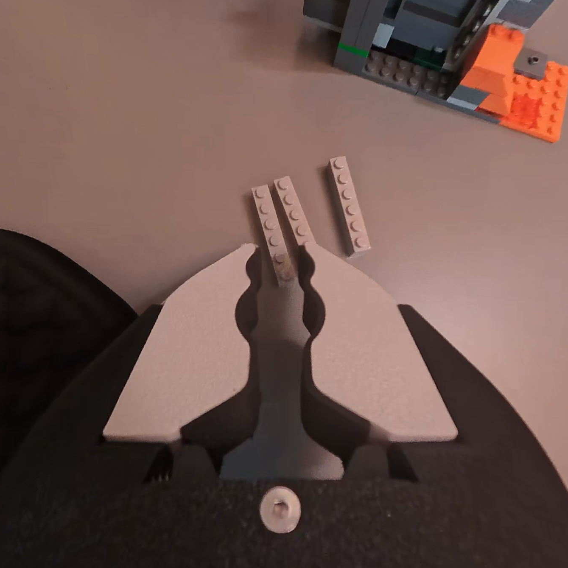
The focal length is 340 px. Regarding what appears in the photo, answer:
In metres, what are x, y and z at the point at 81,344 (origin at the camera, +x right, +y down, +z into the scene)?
(-0.080, 0.024, 0.136)

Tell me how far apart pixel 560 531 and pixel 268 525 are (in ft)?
0.142

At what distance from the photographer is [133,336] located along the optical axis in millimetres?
85

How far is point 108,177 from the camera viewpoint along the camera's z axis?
0.165m

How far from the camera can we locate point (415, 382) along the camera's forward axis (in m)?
0.074

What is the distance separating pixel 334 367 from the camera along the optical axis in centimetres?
7.8

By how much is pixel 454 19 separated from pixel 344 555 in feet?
0.726

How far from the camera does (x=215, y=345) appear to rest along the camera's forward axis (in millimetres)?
82

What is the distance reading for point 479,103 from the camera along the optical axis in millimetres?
177

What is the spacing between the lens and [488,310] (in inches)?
6.65

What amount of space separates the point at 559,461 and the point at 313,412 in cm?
15.6

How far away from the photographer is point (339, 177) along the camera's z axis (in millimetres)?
162

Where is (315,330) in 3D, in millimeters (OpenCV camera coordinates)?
(9, 13, 98)

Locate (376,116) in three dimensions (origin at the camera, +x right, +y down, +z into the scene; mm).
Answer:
(50, -91, 181)

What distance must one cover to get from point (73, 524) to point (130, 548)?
0.013m

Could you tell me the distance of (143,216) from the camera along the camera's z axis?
163mm
